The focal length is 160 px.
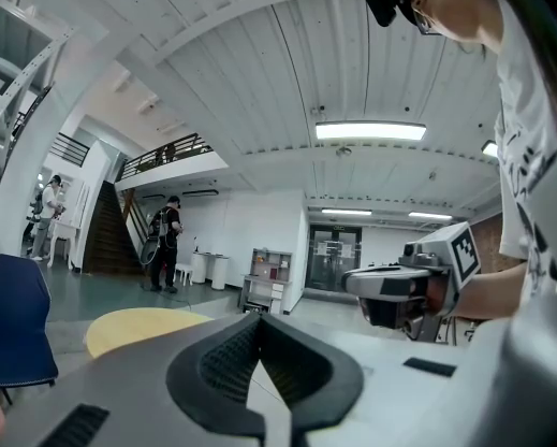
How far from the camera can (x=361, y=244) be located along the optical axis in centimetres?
512.1

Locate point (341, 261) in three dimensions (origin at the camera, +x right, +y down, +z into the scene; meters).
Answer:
(2.179, 1.272, 5.349)

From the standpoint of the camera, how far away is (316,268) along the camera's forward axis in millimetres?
5496

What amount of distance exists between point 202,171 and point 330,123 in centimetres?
253.7

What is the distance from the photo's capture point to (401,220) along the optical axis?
460.1cm

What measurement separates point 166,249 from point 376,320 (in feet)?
9.48

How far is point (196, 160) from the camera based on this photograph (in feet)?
10.30

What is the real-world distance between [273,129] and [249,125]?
1.135 ft

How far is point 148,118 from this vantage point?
5.08m

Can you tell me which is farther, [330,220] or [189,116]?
[330,220]

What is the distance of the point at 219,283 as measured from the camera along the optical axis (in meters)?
3.17

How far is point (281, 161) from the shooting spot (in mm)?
2686

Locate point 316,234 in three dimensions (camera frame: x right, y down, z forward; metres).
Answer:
(1.351, 0.396, 5.802)

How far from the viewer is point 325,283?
5.29 metres

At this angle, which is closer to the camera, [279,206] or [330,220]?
[279,206]

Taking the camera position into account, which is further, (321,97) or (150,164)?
(150,164)

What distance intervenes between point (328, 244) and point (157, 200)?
6.11 metres
